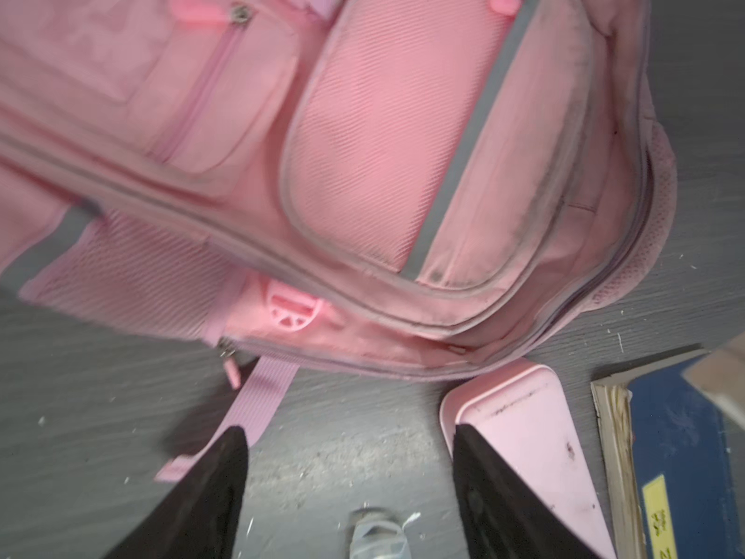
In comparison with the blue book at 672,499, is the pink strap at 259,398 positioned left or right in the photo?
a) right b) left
b)

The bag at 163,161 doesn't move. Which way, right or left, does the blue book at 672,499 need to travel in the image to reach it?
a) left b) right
a)

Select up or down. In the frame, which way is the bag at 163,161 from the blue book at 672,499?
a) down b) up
b)

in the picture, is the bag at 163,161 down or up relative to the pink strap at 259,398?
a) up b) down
a)

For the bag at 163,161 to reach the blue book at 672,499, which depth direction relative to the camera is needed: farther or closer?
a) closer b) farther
b)

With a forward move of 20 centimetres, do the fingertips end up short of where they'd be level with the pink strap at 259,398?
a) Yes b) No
b)

